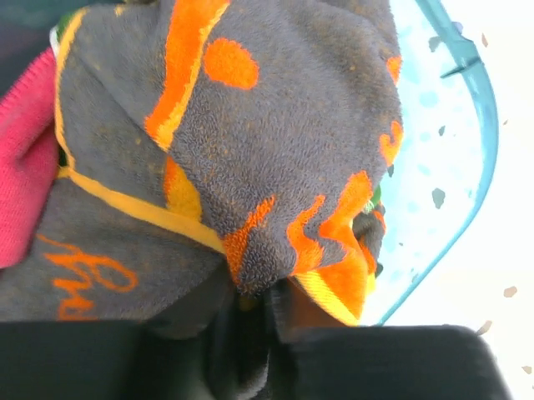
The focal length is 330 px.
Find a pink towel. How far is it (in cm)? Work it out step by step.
Location: (28, 145)
Edge pixels: (29, 66), (29, 243)
Apparent size = 243 - 66 = 177 px
Actual size ≈ 9.2 cm
Depth = focal length · actual size / apparent size = 330 · 9.2 / 177 = 17.2 cm
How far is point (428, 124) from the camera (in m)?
0.28
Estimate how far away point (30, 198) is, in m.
0.17
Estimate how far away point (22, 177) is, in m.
0.17
